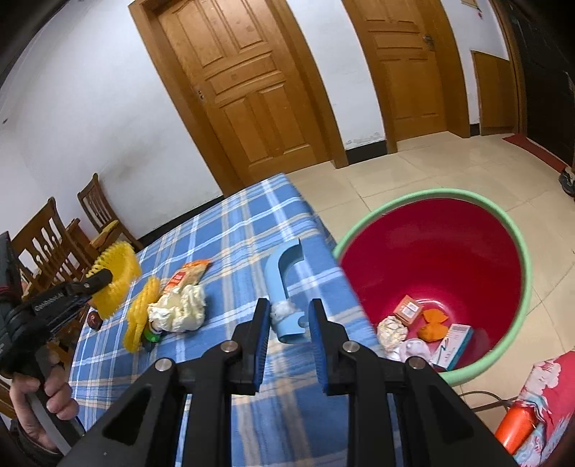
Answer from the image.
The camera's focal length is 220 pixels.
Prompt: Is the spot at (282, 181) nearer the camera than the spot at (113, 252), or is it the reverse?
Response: The spot at (113, 252), it seems.

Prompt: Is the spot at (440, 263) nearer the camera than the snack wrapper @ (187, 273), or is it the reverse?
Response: The snack wrapper @ (187, 273), it seems.

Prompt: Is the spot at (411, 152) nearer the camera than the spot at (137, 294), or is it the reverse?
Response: The spot at (137, 294), it seems.

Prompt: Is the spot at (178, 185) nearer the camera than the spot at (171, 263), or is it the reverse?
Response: The spot at (171, 263), it seems.

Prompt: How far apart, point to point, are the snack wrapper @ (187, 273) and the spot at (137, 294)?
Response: Somewhere around 150 millimeters.

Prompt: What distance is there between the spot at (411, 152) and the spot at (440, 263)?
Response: Approximately 1538 millimeters.

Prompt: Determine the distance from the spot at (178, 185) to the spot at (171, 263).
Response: Looks like 1495 millimeters.

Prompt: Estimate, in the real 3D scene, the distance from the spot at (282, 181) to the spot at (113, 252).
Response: approx 292 millimeters

